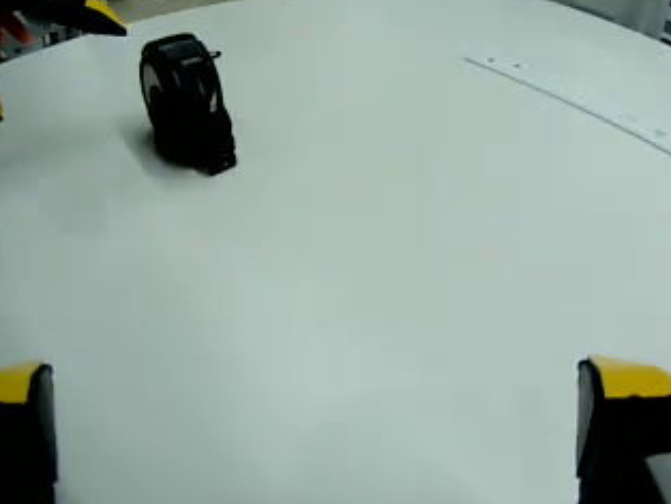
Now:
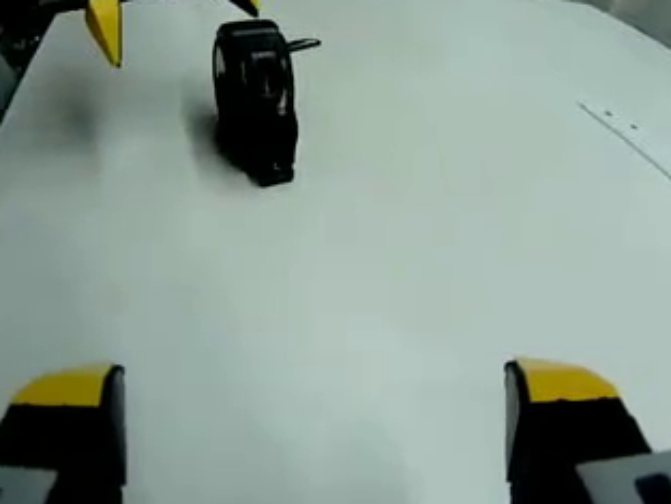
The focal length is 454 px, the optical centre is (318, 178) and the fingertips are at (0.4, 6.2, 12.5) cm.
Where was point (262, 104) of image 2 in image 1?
[198, 102]
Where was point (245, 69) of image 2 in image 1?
[178, 75]
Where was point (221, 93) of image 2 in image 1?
[153, 105]
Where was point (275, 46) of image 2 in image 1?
[199, 52]
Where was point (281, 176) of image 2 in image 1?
[227, 163]
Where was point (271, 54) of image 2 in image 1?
[198, 59]
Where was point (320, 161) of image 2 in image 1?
[253, 148]
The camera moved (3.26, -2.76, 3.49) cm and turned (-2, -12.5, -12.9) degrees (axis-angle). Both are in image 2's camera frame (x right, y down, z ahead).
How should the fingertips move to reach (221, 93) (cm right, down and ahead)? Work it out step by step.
In image 1: (153, 105)
Lens distortion: too large to triangulate
Estimated depth ≈ 30.8 cm
Right of the camera ≈ -6.8 cm
Down from the camera ≈ -6.0 cm
Offset = (right, down, depth) - fingertips = (-6.8, -6.0, 30.8) - (0.4, 6.2, 12.5) = (-7.2, -12.2, 18.3) cm
Would closing now pinch that exact spot? no
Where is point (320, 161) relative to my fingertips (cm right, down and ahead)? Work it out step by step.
In image 1: (253, 148)
Lens distortion: small
Without the rotation = (253, 148) rotated by (2, 12.5, 12.9) degrees = (362, 130)
Shift in x = 362 - 320 = 42 px
Pixels from centre = 362 - 318 = 44 px
Depth = (focal length · move right - pixels from centre · move ahead) / shift = (454 · 3.26 - 44 · 3.49) / 42 = (1480.04 - 153.56) / 42 = 1326.48 / 42 = 31.6 cm
Right of the camera = (x - centre x) · depth / focal length = (320 - 318) · 31.6 / 454 = 0.1 cm
Down from the camera = (y - centre y) · depth / focal length = (161 - 178) · 31.6 / 454 = -1.2 cm
Offset = (right, down, depth) - fingertips = (0.1, -1.2, 31.6) - (0.4, 6.2, 12.5) = (-0.3, -7.4, 19.1) cm
Would closing now pinch that exact spot? no
